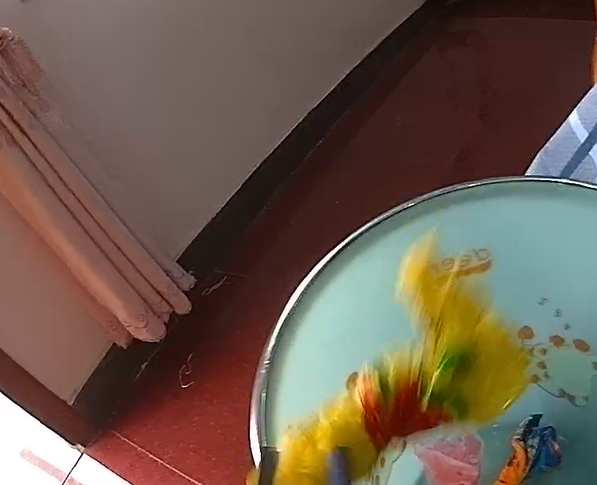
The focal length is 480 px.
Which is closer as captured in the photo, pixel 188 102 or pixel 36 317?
pixel 36 317

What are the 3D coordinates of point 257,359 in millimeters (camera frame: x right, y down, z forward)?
(-91, 255, 1041)

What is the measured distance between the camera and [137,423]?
102.4 centimetres

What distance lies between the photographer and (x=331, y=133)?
1687mm

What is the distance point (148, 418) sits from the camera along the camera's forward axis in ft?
3.36

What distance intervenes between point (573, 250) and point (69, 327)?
97.6 centimetres

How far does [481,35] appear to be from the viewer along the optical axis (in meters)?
2.01

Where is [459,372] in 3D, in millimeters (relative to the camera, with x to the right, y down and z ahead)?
(47, 36, 130)

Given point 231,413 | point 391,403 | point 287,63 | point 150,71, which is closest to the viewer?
point 391,403

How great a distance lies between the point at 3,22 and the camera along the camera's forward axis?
30.44 inches

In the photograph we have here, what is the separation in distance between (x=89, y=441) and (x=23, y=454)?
0.965 feet

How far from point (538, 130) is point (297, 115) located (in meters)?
0.76

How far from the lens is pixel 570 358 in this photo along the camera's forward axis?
0.941 feet

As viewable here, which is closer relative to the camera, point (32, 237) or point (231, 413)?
point (32, 237)

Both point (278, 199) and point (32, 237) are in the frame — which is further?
point (278, 199)

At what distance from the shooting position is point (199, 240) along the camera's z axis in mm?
1265

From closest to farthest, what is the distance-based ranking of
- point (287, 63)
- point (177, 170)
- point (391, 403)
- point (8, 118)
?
point (391, 403)
point (8, 118)
point (177, 170)
point (287, 63)

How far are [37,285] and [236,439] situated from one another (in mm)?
516

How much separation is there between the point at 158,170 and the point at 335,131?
2.500ft

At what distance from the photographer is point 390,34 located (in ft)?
6.53

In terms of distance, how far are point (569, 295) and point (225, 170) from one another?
1155 millimetres

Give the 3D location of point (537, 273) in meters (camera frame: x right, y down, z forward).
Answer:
(0.143, 0.013, 0.267)

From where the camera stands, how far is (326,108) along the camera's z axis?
166.3cm
